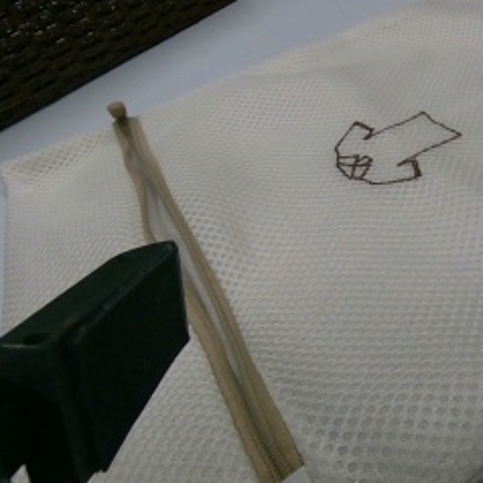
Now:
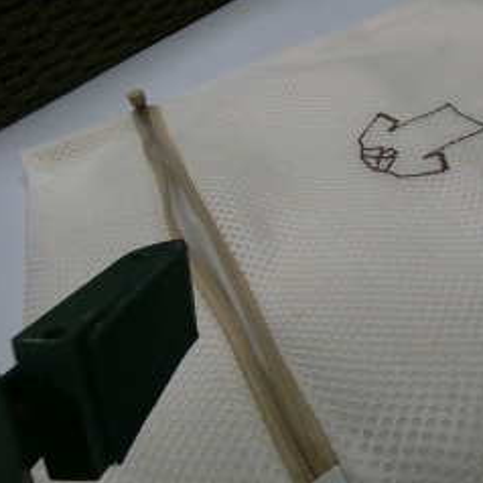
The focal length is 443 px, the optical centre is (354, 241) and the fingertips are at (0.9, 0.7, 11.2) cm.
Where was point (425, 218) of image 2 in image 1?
[397, 224]
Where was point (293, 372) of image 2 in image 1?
[263, 376]
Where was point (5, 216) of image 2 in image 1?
out of view
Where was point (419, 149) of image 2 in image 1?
[393, 156]
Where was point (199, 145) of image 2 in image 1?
[178, 155]
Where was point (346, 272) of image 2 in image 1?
[318, 279]
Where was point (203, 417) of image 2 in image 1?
[175, 422]
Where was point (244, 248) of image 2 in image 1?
[220, 256]
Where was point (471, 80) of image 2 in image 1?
[446, 88]
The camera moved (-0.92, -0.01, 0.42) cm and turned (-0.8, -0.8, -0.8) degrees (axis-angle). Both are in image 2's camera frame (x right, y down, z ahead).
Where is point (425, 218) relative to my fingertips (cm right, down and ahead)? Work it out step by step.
Same point in image 1: (397, 224)
Lens distortion: small
Without the rotation = (397, 224) rotated by (0.8, 0.8, 0.8) degrees = (404, 218)
Disparity in x = 404 − 425 = -21 px
Pixels from centre = 404 − 354 = 50 px
Depth = (focal length × move right − pixels from centre × move ahead) / disparity = (443 × (-0.92) − 50 × 0.42) / (-21) = (-407.56 − 21) / (-21) = -428.56 / (-21) = 20.4 cm
Right of the camera = (x − centre x) × depth / focal length = (425 − 354) × 20.4 / 443 = 3.3 cm
Down from the camera = (y − centre y) × depth / focal length = (218 − 241) × 20.4 / 443 = -1.1 cm
From the fingertips = (right, down, depth) − fingertips = (3.3, -1.1, 20.4) − (0.9, 0.7, 11.2) = (2.4, -1.8, 9.2) cm
Would the fingertips close on that exact spot? no
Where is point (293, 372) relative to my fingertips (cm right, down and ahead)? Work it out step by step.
Same point in image 1: (263, 376)
Lens distortion: small
Without the rotation = (263, 376) rotated by (0.8, 0.8, 0.8) degrees = (268, 368)
Disparity in x = 268 − 293 = -25 px
Pixels from centre = 268 − 354 = -86 px
Depth = (focal length × move right − pixels from centre × move ahead) / disparity = (443 × (-0.92) − (-86) × 0.42) / (-25) = (-407.56 − (-36.12)) / (-25) = -371.44 / (-25) = 14.9 cm
Right of the camera = (x − centre x) × depth / focal length = (293 − 354) × 14.9 / 443 = -2.1 cm
Down from the camera = (y − centre y) × depth / focal length = (372 − 241) × 14.9 / 443 = 4.4 cm
From the fingertips = (right, down, depth) − fingertips = (-2.1, 4.4, 14.9) − (0.9, 0.7, 11.2) = (-3.0, 3.7, 3.7) cm
Would the fingertips close on that exact spot? no
